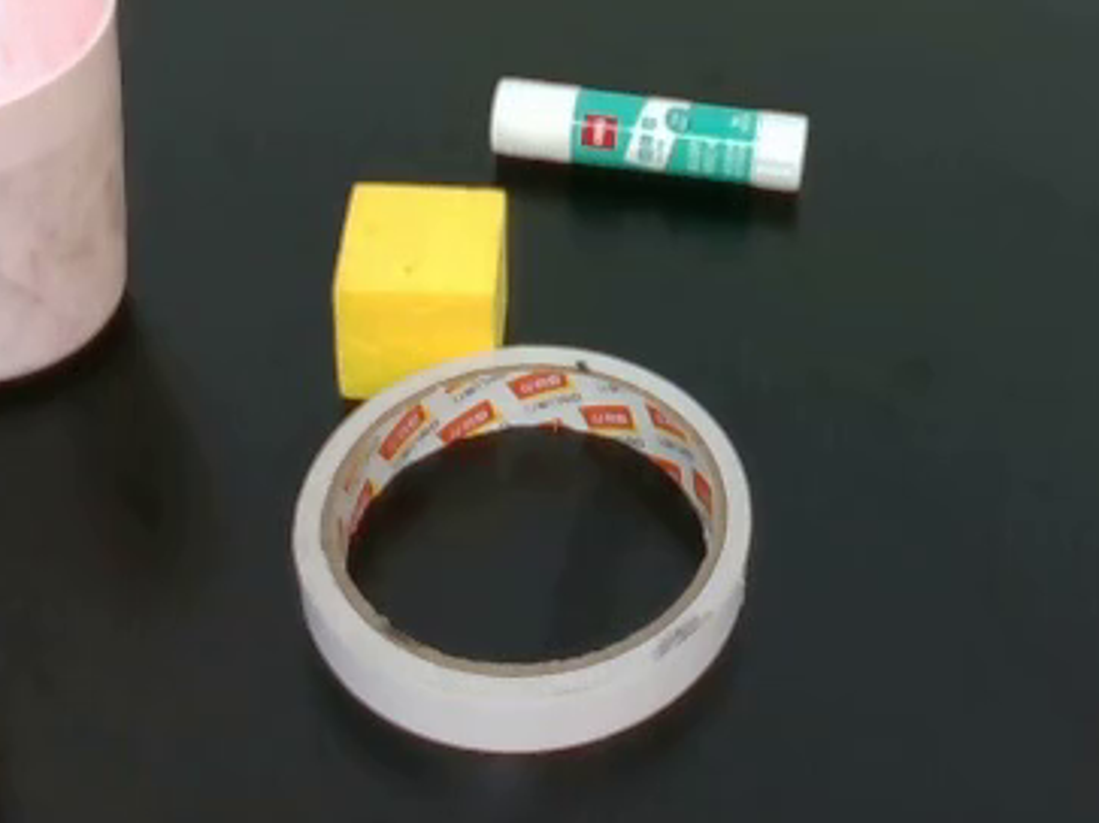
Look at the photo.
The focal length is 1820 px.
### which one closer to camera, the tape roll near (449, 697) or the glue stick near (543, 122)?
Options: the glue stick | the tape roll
the tape roll

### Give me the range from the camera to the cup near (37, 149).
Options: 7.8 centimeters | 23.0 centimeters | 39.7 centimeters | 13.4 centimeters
39.7 centimeters

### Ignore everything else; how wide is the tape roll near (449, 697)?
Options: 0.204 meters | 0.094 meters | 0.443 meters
0.094 meters

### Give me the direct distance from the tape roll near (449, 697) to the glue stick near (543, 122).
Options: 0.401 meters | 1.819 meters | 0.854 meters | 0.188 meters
0.188 meters

